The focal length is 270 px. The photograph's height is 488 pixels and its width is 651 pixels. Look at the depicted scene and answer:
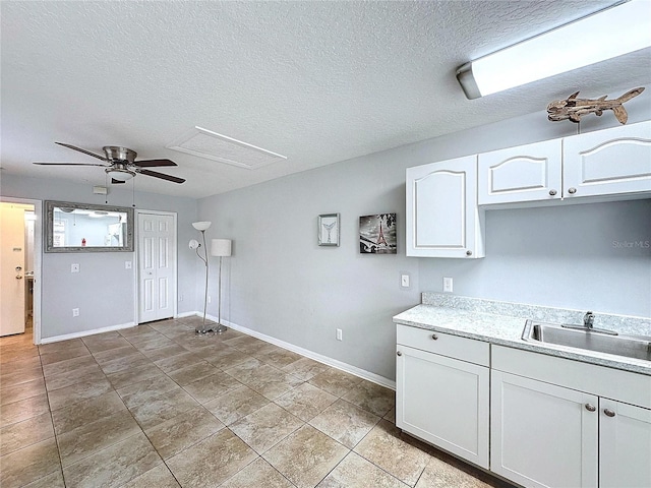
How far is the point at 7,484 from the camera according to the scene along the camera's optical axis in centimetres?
159

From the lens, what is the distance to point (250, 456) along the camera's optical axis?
70.9 inches

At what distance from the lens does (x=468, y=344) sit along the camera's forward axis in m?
1.65

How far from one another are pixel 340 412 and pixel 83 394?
2453mm

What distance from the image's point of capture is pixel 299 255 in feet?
11.5

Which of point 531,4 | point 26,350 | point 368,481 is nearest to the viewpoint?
point 531,4

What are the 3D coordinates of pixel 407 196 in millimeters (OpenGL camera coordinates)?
(687, 397, -2229)

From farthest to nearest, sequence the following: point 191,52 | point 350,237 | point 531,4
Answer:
point 350,237 > point 191,52 > point 531,4

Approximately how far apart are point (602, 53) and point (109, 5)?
230cm

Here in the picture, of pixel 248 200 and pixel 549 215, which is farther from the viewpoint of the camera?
pixel 248 200

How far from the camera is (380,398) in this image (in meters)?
2.48

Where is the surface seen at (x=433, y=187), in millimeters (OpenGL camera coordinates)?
(847, 441, -2074)

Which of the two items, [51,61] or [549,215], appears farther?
[549,215]

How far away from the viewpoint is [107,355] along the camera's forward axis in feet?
11.4

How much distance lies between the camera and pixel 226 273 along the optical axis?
15.5 feet

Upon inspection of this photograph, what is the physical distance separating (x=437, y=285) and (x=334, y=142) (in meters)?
1.62

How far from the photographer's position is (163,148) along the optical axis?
264 centimetres

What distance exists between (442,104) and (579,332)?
1.73 metres

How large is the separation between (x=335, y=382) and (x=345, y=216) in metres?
1.79

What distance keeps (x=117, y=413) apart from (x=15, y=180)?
362 cm

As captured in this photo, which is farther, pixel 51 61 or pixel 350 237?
pixel 350 237

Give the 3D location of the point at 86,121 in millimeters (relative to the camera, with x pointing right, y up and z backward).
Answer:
(-1827, 939, -2033)

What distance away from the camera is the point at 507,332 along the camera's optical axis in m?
1.63
